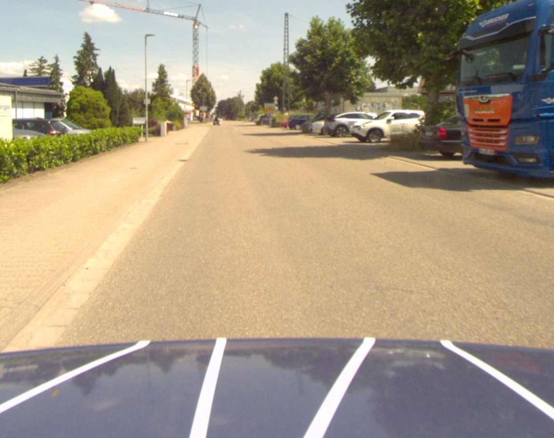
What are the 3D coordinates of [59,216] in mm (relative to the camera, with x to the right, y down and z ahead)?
(-3631, -6, 7036)

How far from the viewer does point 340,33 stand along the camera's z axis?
30419mm

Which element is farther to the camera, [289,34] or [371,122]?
[289,34]

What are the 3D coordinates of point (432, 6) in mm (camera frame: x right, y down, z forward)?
(5000, -6794, 13764)

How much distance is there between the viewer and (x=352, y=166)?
44.1ft

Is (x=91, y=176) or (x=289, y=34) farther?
(x=289, y=34)

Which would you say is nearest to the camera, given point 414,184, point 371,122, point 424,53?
point 414,184

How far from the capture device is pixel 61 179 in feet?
35.9

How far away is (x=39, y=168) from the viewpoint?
1106 centimetres

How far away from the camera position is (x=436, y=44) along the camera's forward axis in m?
14.3

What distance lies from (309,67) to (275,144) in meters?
10.2

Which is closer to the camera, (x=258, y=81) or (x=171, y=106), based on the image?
(x=171, y=106)

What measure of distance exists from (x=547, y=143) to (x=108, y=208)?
7.96 m

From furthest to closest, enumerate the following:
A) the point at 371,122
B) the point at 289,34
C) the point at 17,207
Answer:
the point at 289,34 > the point at 371,122 > the point at 17,207

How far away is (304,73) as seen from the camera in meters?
30.9

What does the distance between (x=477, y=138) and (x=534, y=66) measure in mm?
2078

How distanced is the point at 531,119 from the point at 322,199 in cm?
402

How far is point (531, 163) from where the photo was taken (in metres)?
8.71

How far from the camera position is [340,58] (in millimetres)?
29903

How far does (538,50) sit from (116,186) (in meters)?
8.95

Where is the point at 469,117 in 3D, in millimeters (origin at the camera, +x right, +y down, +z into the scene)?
(4163, -2261, 9980)

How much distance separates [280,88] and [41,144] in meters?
52.8

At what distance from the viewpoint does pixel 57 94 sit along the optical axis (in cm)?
2950
